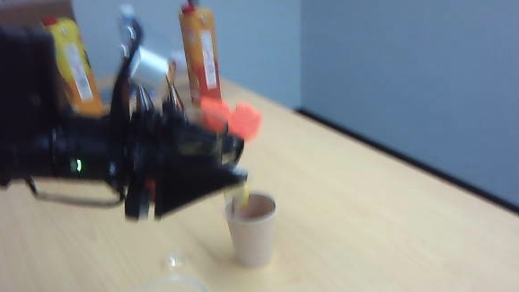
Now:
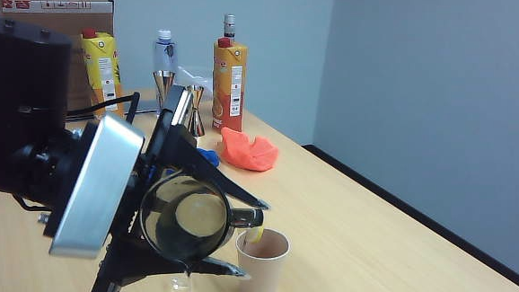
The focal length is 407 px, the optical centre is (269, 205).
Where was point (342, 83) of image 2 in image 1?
[322, 38]
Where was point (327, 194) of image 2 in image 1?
[314, 151]
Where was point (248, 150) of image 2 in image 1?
[230, 120]
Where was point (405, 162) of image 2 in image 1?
[396, 110]
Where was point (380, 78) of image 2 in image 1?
[360, 27]
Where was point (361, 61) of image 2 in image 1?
[338, 12]
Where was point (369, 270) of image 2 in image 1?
[362, 220]
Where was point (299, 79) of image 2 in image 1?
[278, 41]
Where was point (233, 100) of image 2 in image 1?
[207, 68]
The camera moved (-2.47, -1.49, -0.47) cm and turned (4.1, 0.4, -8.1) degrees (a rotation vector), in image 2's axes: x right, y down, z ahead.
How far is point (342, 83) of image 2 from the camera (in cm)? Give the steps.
Same point in image 1: (322, 38)
Lens distortion: small
Without the rotation = (322, 38) rotated by (-4.1, -0.4, 8.1) degrees = (338, 80)
Disparity in x = 338 - 342 = -4 px, too small to triangulate
Estimated depth ≈ 252.2 cm
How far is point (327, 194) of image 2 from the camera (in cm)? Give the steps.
Same point in image 1: (314, 151)
Lens distortion: small
Without the rotation = (314, 151) rotated by (-4.1, -0.4, 8.1) degrees = (316, 187)
Disparity in x = 316 - 327 = -11 px
Pixels from centre = 316 - 269 = 47 px
Depth = (focal length * move right - pixels from centre * move ahead) / disparity = (407 * (-2.47) - 47 * (-0.47)) / (-11) = (-1005.29 - (-22.09)) / (-11) = -983.2 / (-11) = 89.4 cm
